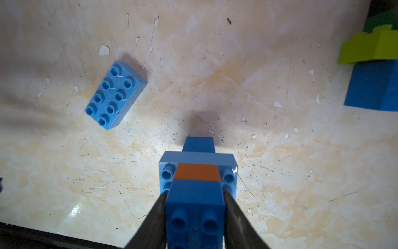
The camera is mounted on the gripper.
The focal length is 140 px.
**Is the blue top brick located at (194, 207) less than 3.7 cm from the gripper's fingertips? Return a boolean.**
True

